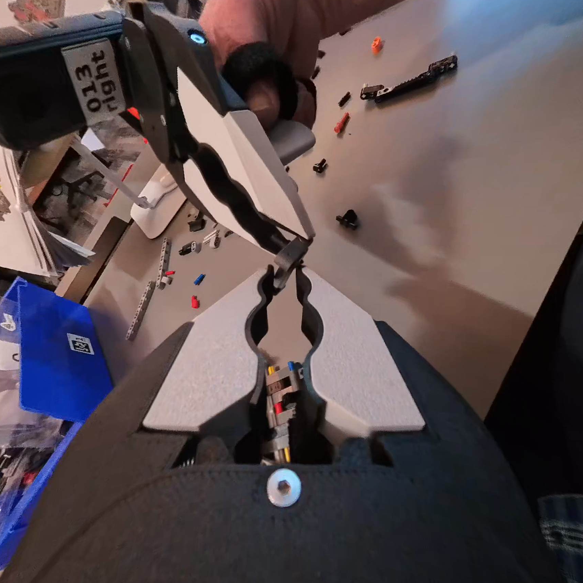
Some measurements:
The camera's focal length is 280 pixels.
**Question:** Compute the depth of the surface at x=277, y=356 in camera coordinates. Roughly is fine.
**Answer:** ~0.24 meters.

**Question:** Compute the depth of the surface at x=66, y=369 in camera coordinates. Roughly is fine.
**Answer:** ~0.32 meters.

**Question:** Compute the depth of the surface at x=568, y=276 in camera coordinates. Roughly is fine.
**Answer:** ~0.16 meters.

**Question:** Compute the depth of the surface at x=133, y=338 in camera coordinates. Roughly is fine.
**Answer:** ~0.37 meters.

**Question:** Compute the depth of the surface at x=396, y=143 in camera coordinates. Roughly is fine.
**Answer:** ~0.26 meters.

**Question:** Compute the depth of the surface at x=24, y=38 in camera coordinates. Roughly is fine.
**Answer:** ~0.13 meters.

